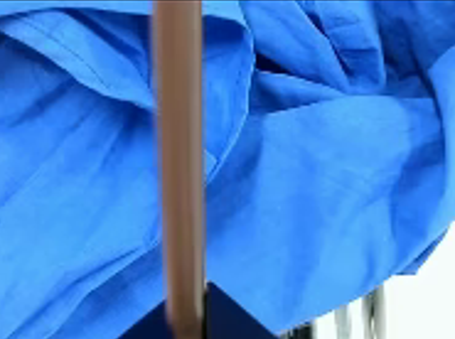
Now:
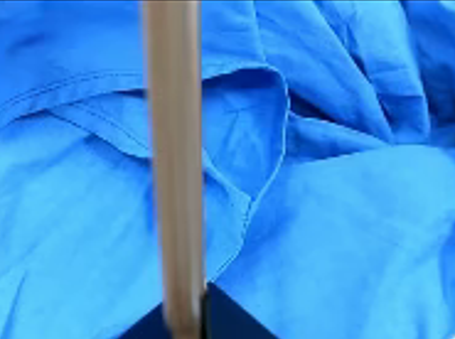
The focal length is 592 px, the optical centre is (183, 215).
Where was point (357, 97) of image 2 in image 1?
[315, 51]
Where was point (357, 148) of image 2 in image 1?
[316, 99]
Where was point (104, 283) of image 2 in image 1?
[75, 226]
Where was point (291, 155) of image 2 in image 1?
[254, 108]
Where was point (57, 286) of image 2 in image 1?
[31, 229]
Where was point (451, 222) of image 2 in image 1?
[400, 166]
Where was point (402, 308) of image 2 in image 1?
[356, 248]
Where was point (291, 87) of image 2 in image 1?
[255, 43]
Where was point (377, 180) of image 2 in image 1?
[333, 129]
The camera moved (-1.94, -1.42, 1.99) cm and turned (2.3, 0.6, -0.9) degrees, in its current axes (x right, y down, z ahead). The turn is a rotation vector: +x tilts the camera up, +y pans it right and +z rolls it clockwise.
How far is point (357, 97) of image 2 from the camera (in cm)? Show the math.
Match in image 1: (315, 51)
Lens distortion: small
Without the rotation = (315, 51) rotated by (-2.3, -0.6, 0.9) degrees = (310, 79)
Shift in x = 310 - 357 = -47 px
Pixels from centre = 310 - 183 = 127 px
Depth = (focal length × move right - pixels from centre × move ahead) / shift = (592 × (-1.94) - 127 × 1.99) / (-47) = (-1148.48 - 252.73) / (-47) = -1401.21 / (-47) = 29.8 cm
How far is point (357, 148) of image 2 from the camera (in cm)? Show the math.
Match in image 1: (316, 99)
Lens distortion: small
Without the rotation = (316, 99) rotated by (-2.3, -0.6, 0.9) degrees = (310, 126)
Shift in x = 310 - 357 = -47 px
Pixels from centre = 310 - 183 = 127 px
Depth = (focal length × move right - pixels from centre × move ahead) / shift = (592 × (-1.94) - 127 × 1.99) / (-47) = (-1148.48 - 252.73) / (-47) = -1401.21 / (-47) = 29.8 cm
